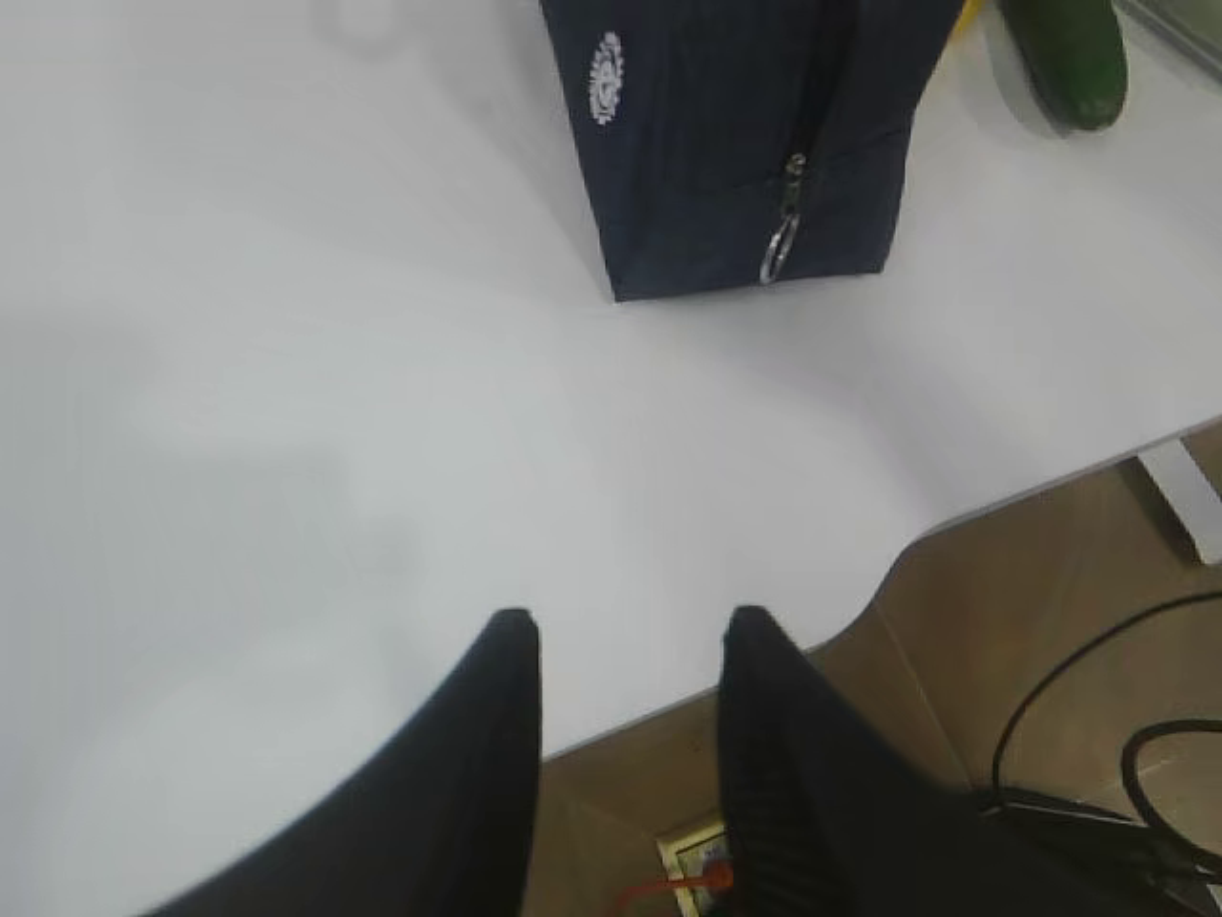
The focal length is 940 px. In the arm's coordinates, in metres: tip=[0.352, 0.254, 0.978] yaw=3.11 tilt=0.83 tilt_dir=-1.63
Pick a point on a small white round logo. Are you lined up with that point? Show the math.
Small white round logo: pixel (608, 56)
Where the gripper would land if lowered vertically: (593, 825)
Offset right in the picture ≈ -0.002 m
Offset up in the picture ≈ 0.272 m
Picture right, in the arm's axes = (cos(yaw), sin(yaw)) = (cos(3.11), sin(3.11)) = (-1.000, 0.032)
Picture up, in the arm's axes = (-sin(yaw), cos(yaw)) = (-0.032, -1.000)
Move = offset right × picture right + offset up × picture up = -0.002 × (-1.000, 0.032) + 0.272 × (-0.032, -1.000) = (-0.007, -0.272) m
Goal = tip + move = (0.352, 0.254) + (-0.007, -0.272) = (0.345, -0.018) m
Distance to move = √((-0.007)² + (-0.272)²) = 0.272 m
Lined up (within 0.02 m)? 0.272 ≥ 0.02, so no
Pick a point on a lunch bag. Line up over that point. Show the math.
Lunch bag: pixel (739, 125)
Where the gripper would land if lowered vertically: (593, 825)
Offset right in the picture ≈ 0.044 m
Offset up in the picture ≈ 0.220 m
Picture right, in the arm's axes = (cos(yaw), sin(yaw)) = (cos(3.11), sin(3.11)) = (-1.000, 0.032)
Picture up, in the arm's axes = (-sin(yaw), cos(yaw)) = (-0.032, -1.000)
Move = offset right × picture right + offset up × picture up = 0.044 × (-1.000, 0.032) + 0.220 × (-0.032, -1.000) = (-0.051, -0.219) m
Goal = tip + move = (0.352, 0.254) + (-0.051, -0.219) = (0.301, 0.035) m
Distance to move = √((-0.051)² + (-0.219)²) = 0.225 m
Already lined up (within 0.02 m)? 0.225 ≥ 0.02, so no
